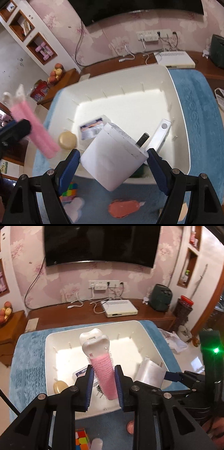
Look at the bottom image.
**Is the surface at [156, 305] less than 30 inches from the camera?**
nope

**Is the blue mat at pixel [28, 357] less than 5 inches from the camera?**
nope

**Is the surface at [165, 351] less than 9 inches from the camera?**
nope

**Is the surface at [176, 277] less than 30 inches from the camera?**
nope

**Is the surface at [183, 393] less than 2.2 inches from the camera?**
nope

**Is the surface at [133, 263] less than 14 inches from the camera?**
nope

